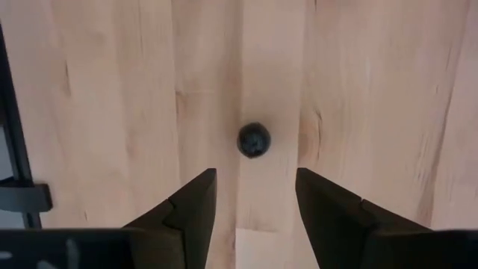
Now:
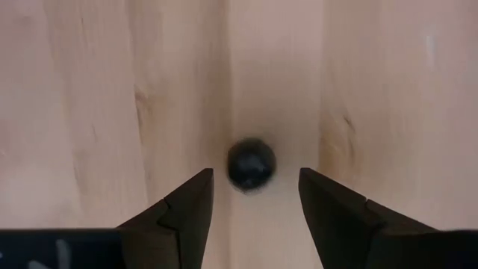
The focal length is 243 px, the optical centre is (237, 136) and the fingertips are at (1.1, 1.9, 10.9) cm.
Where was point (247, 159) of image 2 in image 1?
[251, 136]
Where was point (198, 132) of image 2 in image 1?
[218, 118]
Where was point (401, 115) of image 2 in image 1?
[352, 111]
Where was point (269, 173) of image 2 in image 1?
[266, 147]
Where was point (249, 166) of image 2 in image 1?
[252, 141]
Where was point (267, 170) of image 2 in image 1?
[264, 144]
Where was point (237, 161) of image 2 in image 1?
[244, 138]
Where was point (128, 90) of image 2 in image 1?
[170, 89]
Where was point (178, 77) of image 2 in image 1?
[206, 77]
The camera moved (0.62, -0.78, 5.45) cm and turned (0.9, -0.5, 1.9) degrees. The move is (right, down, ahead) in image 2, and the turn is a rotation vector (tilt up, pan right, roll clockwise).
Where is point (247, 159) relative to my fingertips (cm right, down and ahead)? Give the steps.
Match in image 1: (251, 136)
Lens distortion: small
With the camera's turn undone = (251, 136) rotated by (-0.9, 0.5, -1.9) degrees = (253, 139)
Parallax in y = 139 - 159 = -20 px
Pixels from centre = 139 - 136 = 3 px
Depth = (focal length × move down - pixels from centre × move ahead) / parallax = (243 × (-0.78) - 3 × 5.45) / (-20) = (-189.54 - 16.35) / (-20) = -205.89 / (-20) = 10.3 cm
Right of the camera = (x - centre x) × depth / focal length = (247 - 237) × 10.3 / 243 = 0.4 cm
Down from the camera = (y - centre y) × depth / focal length = (159 - 136) × 10.3 / 243 = 1.0 cm
From the fingertips = (right, down, depth) - fingertips = (0.4, 1.0, 10.3) - (1.1, 1.9, 10.9) = (-0.7, -0.9, -0.6) cm
Between the fingers? maybe
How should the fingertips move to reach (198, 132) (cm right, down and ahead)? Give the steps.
Match in image 1: (218, 118)
Lens distortion: small
With the camera's turn undone = (218, 118) rotated by (-0.9, 0.5, -1.9) degrees = (220, 122)
Parallax in x = 220 - 198 = 22 px
Pixels from centre = 220 - 237 = -17 px
Depth = (focal length × move right - pixels from centre × move ahead) / parallax = (243 × 0.62 - (-17) × 5.45) / 22 = (150.66 - (-92.65)) / 22 = 243.31 / 22 = 11.1 cm
Right of the camera = (x - centre x) × depth / focal length = (198 - 237) × 11.1 / 243 = -1.8 cm
Down from the camera = (y - centre y) × depth / focal length = (132 - 136) × 11.1 / 243 = -0.2 cm
From the fingertips = (right, down, depth) - fingertips = (-1.8, -0.2, 11.1) - (1.1, 1.9, 10.9) = (-2.9, -2.1, 0.2) cm
Between the fingers? no
